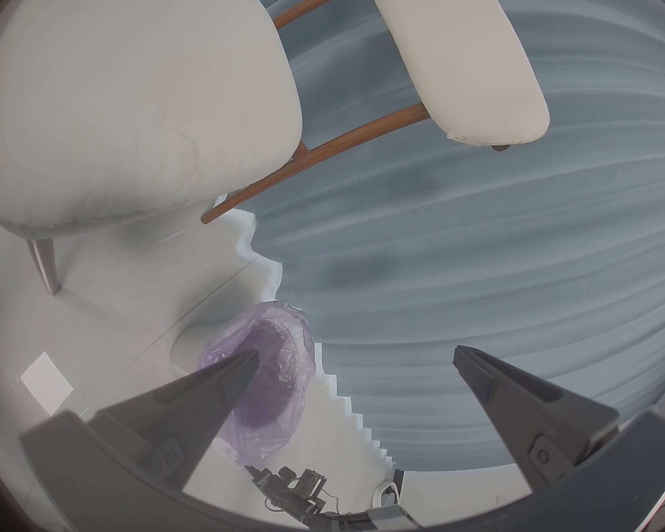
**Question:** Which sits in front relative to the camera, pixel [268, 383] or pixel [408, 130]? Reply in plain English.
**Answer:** Looks like pixel [408, 130].

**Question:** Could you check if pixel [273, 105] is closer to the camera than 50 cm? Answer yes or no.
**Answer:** yes

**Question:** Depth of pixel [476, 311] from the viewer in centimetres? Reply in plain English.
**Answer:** Around 53.6 cm.

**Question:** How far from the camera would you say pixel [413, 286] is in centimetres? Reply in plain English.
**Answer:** Its depth is about 51.2 cm.

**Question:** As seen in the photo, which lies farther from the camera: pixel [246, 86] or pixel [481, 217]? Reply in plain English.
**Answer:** Farther: pixel [481, 217]

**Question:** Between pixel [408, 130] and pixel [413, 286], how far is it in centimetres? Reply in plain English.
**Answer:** Looks like 36.4 cm.

